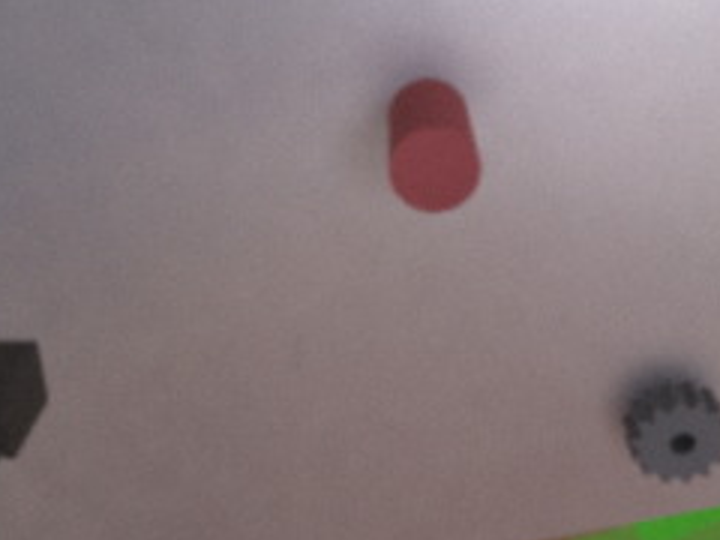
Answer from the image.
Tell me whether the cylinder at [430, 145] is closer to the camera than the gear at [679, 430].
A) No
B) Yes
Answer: B
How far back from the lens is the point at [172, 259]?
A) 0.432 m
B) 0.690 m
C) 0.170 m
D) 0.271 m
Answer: D
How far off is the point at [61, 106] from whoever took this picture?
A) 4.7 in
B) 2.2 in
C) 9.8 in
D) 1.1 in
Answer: C
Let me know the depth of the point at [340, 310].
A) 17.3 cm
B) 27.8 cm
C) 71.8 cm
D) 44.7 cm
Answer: B
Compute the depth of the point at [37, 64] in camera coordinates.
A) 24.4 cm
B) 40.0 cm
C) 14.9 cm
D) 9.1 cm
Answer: A
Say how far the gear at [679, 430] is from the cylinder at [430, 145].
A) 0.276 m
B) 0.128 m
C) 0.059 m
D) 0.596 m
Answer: B
